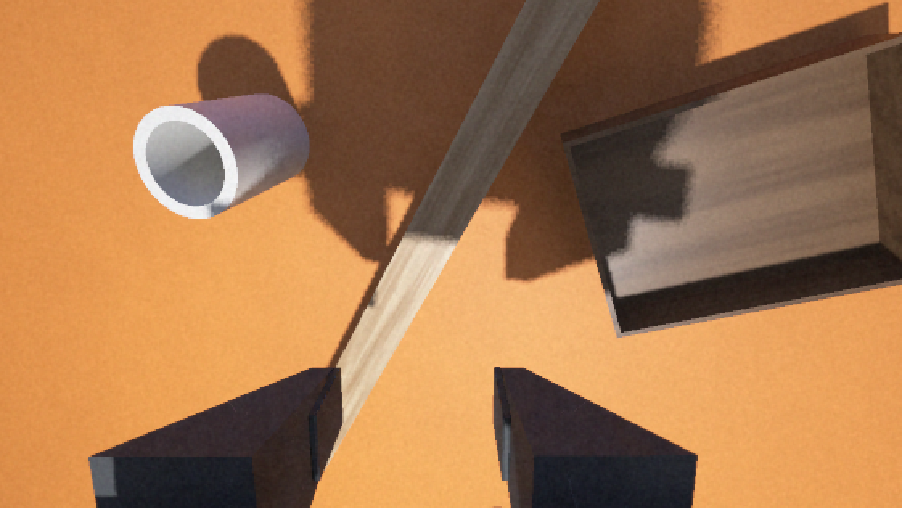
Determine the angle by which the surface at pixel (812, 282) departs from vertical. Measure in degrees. 0
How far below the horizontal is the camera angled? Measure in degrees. 64
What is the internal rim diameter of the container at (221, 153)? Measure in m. 0.025
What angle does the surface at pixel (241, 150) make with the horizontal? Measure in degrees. 89
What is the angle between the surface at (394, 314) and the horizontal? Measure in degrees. 0
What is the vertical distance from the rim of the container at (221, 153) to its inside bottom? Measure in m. 0.039
